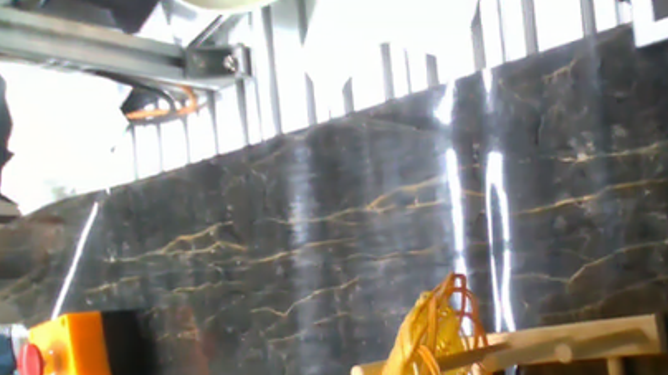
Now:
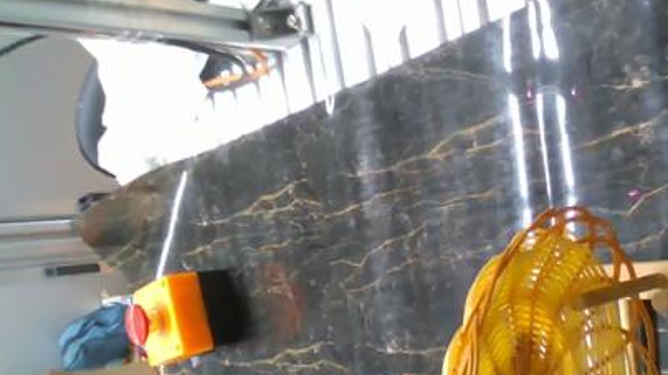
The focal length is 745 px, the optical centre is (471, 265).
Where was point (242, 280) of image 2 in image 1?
[149, 322]
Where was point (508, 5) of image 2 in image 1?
[457, 70]
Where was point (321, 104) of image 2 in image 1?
[254, 148]
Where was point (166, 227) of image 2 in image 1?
[68, 261]
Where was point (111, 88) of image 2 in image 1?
[17, 110]
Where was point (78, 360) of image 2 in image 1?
out of view
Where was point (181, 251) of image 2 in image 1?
[83, 288]
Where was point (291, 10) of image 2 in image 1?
[229, 51]
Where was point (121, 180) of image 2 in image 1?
[23, 210]
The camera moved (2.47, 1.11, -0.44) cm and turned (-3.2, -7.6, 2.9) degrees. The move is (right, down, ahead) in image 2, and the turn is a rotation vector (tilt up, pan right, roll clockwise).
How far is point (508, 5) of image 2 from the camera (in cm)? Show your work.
Same point in image 1: (457, 70)
Lens distortion: small
With the camera's turn undone = (457, 70) rotated by (3.2, 7.6, -2.9) degrees = (546, 22)
Shift in x = 546 − 508 = 38 px
Pixels from centre = 546 − 471 = 75 px
Depth = (focal length × move right − pixels from centre × move ahead) / shift = (745 × 2.47 − 75 × (-0.44)) / 38 = (1840.15 − (-33)) / 38 = 1873.15 / 38 = 49.3 cm
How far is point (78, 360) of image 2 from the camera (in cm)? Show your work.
Same point in image 1: out of view, so can't triangulate
Depth ≈ 184.8 cm
